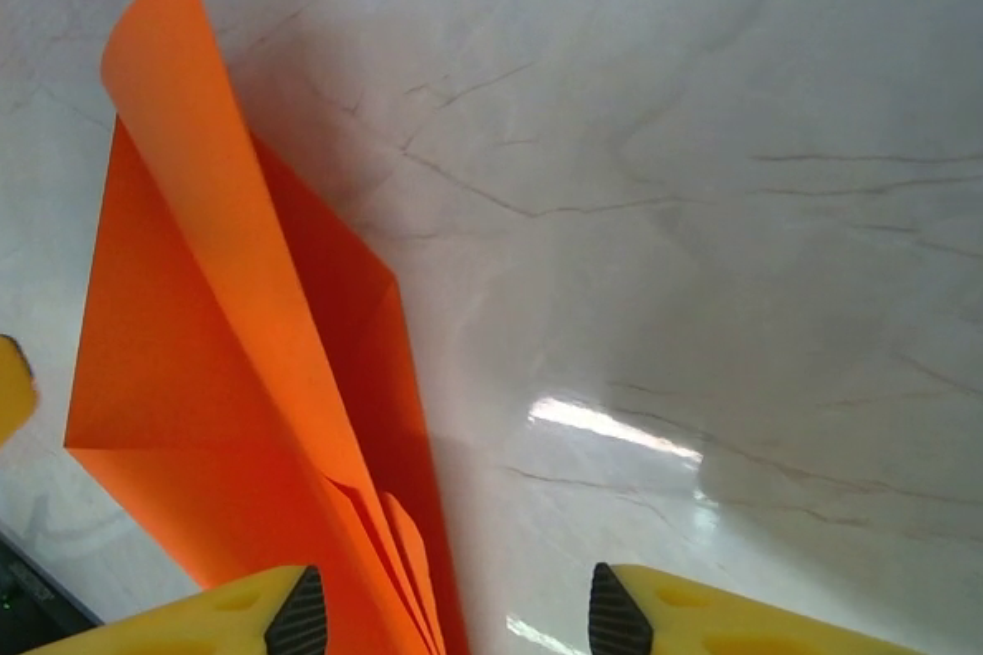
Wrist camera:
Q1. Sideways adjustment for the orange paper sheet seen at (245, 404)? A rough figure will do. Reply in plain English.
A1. My estimate is 0.05 m left.

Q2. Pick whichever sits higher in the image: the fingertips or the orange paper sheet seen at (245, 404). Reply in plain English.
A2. The orange paper sheet seen at (245, 404) is higher in the image.

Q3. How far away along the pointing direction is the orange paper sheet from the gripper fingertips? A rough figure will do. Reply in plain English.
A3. Approximately 0.07 m.

